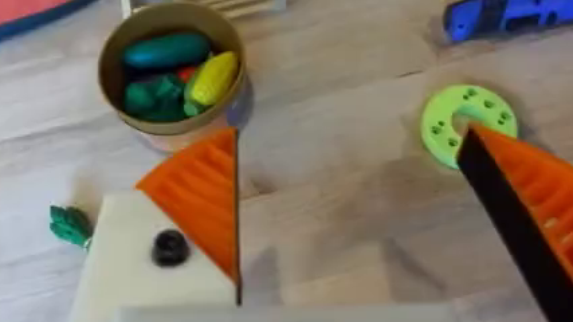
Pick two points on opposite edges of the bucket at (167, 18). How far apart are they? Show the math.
Physical size ≈ 14.6 cm
Edge pixels: (107, 101), (241, 46)
Apparent size = √((241 − 107)² + (101 − 46)²) = 145 px
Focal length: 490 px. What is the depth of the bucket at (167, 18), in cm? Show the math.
Distance = focal length × physical size ÷ apparent size = 490 × 14.6 ÷ 145 = 49.3 cm
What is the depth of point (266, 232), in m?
0.487
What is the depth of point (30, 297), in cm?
48.2
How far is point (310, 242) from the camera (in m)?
0.479
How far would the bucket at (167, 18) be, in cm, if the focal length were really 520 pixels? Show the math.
Distance = focal length × physical size ÷ apparent size = 520 × 14.6 ÷ 145 = 52.4 cm
